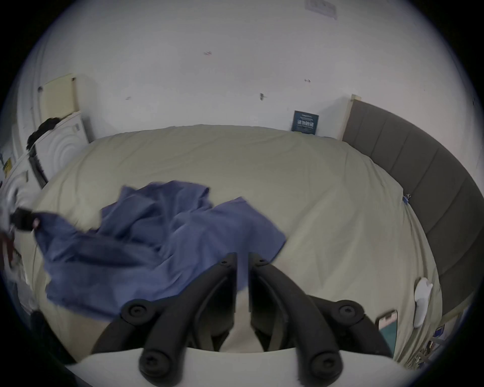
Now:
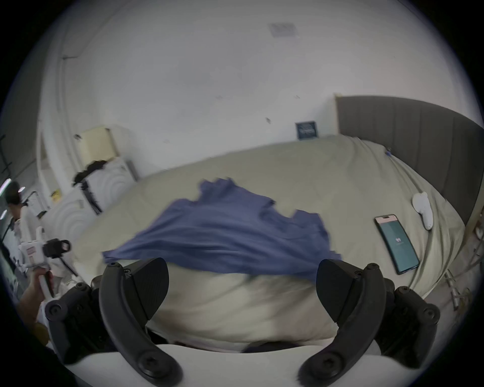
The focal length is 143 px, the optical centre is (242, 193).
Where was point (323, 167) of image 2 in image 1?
[332, 201]
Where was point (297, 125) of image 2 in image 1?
[296, 113]
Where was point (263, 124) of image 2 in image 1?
[254, 99]
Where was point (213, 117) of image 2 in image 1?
[191, 76]
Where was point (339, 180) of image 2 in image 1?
[354, 239]
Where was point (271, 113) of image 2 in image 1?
[268, 89]
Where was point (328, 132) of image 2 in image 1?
[329, 134]
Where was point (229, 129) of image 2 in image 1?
[207, 96]
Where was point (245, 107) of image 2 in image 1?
[236, 73]
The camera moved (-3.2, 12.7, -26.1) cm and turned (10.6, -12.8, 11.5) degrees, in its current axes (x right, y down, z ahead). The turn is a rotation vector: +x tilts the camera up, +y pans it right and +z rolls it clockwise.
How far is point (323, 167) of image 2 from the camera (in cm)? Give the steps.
Match in image 1: (332, 201)
Lens distortion: too large to triangulate
Depth by eye ~ 51.6 cm
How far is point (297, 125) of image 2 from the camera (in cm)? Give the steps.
Match in image 1: (296, 113)
Lens distortion: too large to triangulate
Depth by eye ~ 103.9 cm
